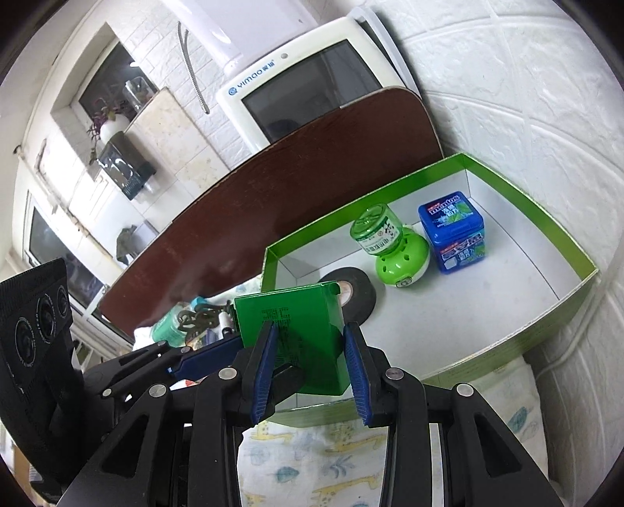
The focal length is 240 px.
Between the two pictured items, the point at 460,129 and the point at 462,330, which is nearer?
the point at 462,330

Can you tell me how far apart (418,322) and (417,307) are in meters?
0.016

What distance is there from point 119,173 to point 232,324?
794 millimetres

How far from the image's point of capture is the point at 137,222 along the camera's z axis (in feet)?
2.837

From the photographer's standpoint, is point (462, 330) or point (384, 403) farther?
point (462, 330)

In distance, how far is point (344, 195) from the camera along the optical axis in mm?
276

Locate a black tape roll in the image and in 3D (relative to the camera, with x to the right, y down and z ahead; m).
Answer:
[359,289], at (0.050, 0.023, 0.242)

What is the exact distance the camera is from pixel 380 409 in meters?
0.065

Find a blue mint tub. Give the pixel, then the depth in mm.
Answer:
(454, 230), 174 mm

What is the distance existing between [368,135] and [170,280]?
38.6 cm

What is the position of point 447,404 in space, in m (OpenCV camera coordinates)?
(0.047, 0.047, 0.063)

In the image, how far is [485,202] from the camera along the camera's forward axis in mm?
217

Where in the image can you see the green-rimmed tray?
[527, 207]

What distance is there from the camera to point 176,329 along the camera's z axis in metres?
0.370

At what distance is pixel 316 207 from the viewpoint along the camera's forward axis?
28.7 centimetres

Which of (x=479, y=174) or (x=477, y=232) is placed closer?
(x=477, y=232)

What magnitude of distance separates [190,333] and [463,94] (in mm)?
506

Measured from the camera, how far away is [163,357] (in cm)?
12.2

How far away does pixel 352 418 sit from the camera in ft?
0.540

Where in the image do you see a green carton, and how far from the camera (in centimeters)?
(296, 332), 11.7 centimeters

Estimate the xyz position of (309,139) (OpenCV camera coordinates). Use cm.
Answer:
(-0.1, -13.7, 23.3)
